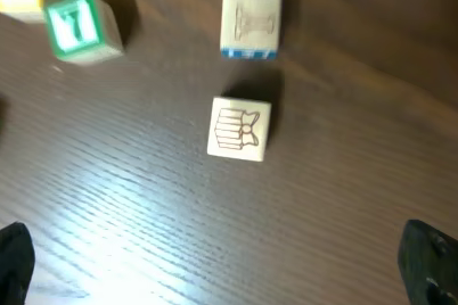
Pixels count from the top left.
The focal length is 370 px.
**Compute the x-y correction (tool frame, no approach) needed to point the gripper at the green-trimmed block seen at x=79, y=17. [cm]**
7.0 centimeters to the left, 3.8 centimeters up

**Compute the x-y correction (tool frame, no approach) needed to point the gripper at the blue-marked white block seen at x=251, y=5. [cm]**
2.1 centimeters to the right, 4.6 centimeters up

**Would the hand remain short of the green-trimmed block seen at x=79, y=17 following a 17 centimeters forward move along its axis? True or false?**
false

**How far into the scene is the blue-marked white block seen at x=251, y=5, counting from the camera? [cm]**
18.8 centimeters

